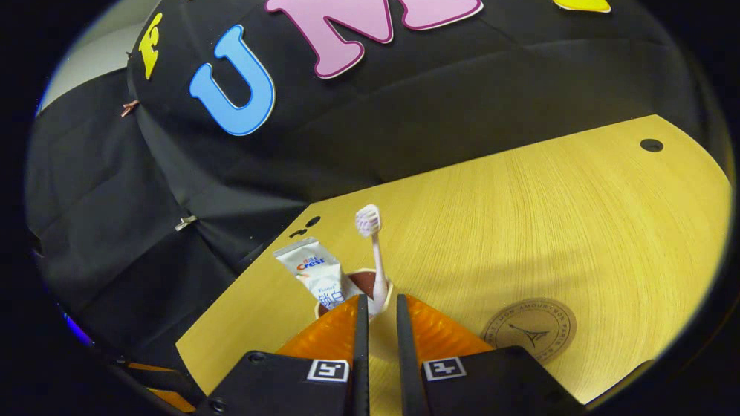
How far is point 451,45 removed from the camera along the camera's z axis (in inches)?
12.66

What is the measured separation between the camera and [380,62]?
0.389 metres

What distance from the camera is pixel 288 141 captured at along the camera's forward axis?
608mm

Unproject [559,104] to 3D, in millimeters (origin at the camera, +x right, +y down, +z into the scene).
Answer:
(385, -229, 323)

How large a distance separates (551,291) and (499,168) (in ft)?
1.037

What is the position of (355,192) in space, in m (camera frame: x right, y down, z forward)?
(-0.043, -0.054, 0.709)

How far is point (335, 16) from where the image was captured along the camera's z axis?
31.9 cm

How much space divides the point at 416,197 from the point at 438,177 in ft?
0.264

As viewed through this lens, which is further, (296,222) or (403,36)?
(296,222)

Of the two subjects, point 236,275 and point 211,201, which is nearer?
point 211,201

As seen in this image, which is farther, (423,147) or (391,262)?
(423,147)

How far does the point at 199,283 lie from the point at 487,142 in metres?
1.227

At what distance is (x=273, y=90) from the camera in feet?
1.601

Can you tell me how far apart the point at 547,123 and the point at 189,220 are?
1318 mm

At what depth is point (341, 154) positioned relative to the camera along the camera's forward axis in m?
0.608

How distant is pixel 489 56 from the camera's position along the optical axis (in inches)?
12.30

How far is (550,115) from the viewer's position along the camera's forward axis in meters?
0.352
